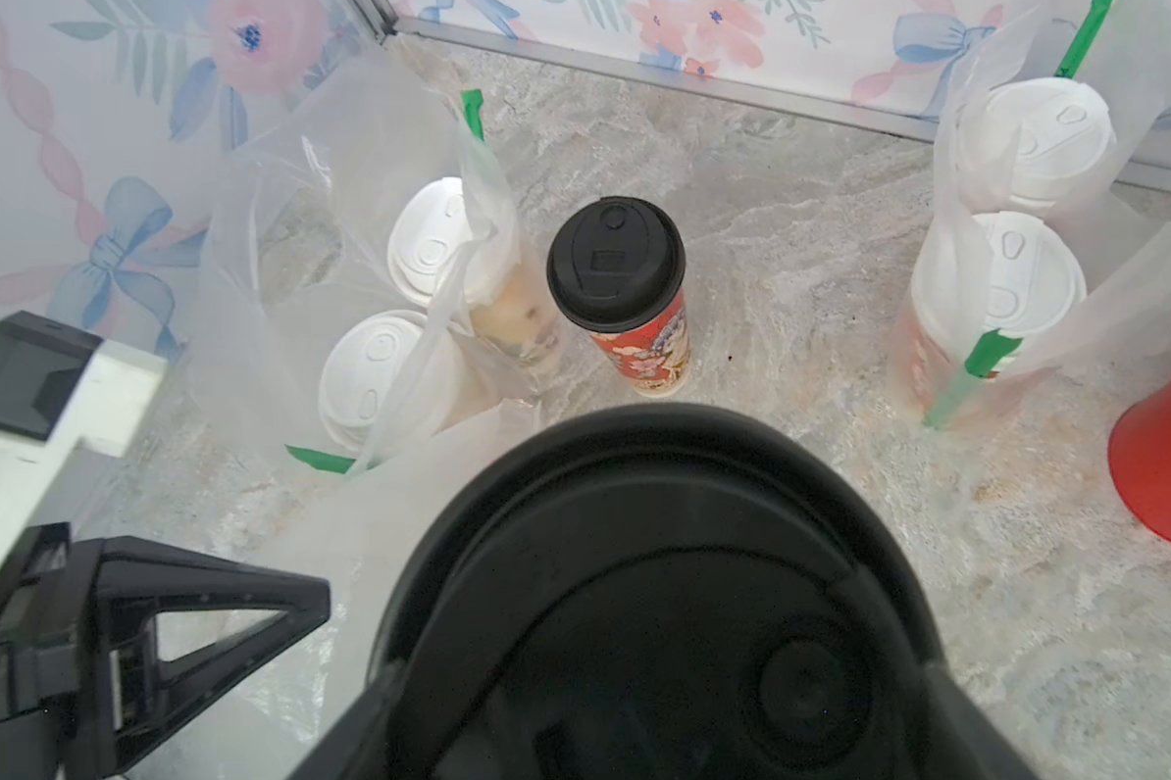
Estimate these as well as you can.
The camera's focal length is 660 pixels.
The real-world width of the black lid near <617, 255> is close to 86 millimetres.
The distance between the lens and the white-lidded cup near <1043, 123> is 399 millimetres.
